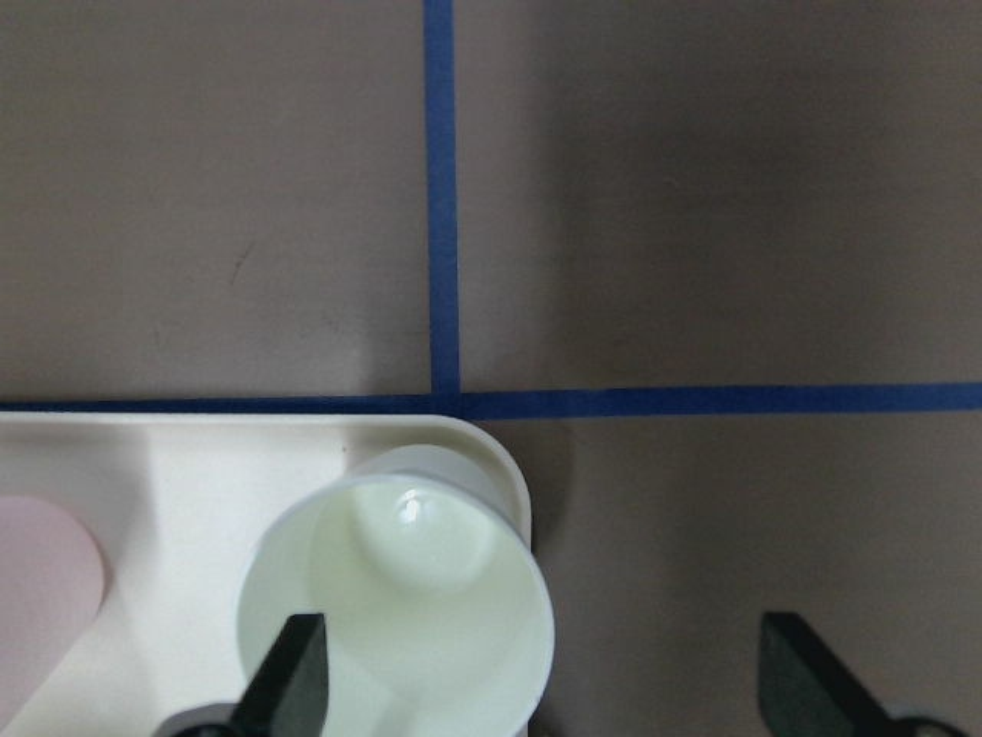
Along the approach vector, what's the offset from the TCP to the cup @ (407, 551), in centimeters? 7.1
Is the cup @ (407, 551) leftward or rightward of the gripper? left
